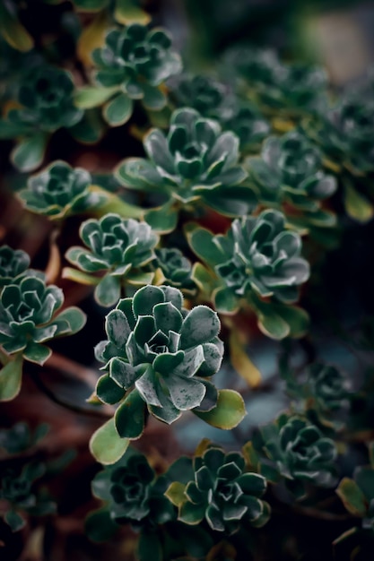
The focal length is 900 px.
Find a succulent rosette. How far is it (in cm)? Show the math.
Position in the image: (158, 358)
Opposite edges: (133, 437), (179, 290)
Size in the image = √((179 - 133)² + (437 - 290)²) = 154 px
Actual size ≈ 6.8 cm
Distance = focal length · actual size / size in the image = 900 · 6.8 / 154 = 39.7 cm
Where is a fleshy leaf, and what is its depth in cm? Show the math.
Position in the image: (131, 417)
Opposite edges: (126, 438), (135, 389)
Size in the image = √((135 - 126)² + (438 - 389)²) = 50 px
Actual size ≈ 2.2 cm
Distance = focal length · actual size / size in the image = 900 · 2.2 / 50 = 39.6 cm
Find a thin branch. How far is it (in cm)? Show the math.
Position in the image: (69, 404)
Opposite edges: (30, 375), (109, 418)
Size in the image = √((109 - 30)² + (418 - 375)²) = 90 px
Actual size ≈ 4.8 cm
Distance = focal length · actual size / size in the image = 900 · 4.8 / 90 = 48.0 cm
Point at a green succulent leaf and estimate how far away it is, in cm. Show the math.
Position in the image: (225, 410)
Opposite edges: (205, 422), (242, 400)
Size in the image = √((242 - 205)² + (422 - 400)²) = 43 px
Actual size ≈ 2.0 cm
Distance = focal length · actual size / size in the image = 900 · 2.0 / 43 = 41.9 cm
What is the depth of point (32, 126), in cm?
53.2
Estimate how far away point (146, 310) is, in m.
0.402
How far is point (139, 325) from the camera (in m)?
0.392
